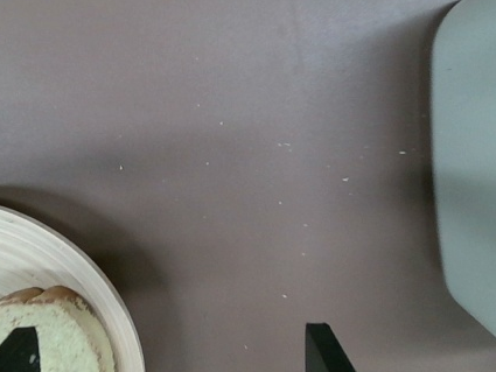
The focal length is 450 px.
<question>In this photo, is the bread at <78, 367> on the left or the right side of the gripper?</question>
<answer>left</answer>
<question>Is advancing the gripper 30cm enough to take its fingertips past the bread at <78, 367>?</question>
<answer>Yes</answer>
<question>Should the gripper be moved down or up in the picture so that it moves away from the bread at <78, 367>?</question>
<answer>up</answer>
